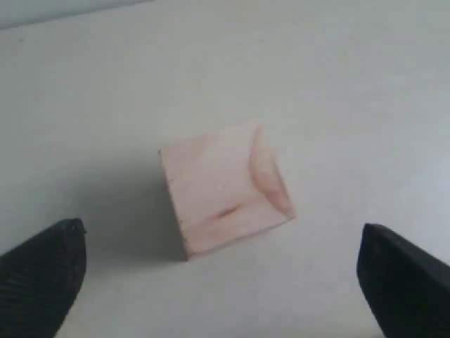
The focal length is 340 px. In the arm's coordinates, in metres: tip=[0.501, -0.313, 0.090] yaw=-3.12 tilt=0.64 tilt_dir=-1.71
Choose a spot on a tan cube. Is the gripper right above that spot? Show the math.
Tan cube: pixel (227, 188)
Going straight down, the gripper lands at: (213, 247)
Offset right in the picture ≈ 0.008 m
Offset up in the picture ≈ 0.031 m
Picture right, in the arm's axes = (cos(yaw), sin(yaw)) = (cos(-3.12), sin(-3.12)) = (-1.000, -0.022)
Picture up, in the arm's axes = (-sin(yaw), cos(yaw)) = (0.022, -1.000)
Move = offset right × picture right + offset up × picture up = 0.008 × (-1.000, -0.022) + 0.031 × (0.022, -1.000) = (-0.007, -0.031) m
Goal = tip + move = (0.501, -0.313) + (-0.007, -0.031) = (0.494, -0.344) m
Length of the move = √((-0.007)² + (-0.031)²) = 0.032 m
Lined up (within 0.02 m)? 0.032 ≥ 0.02, so no
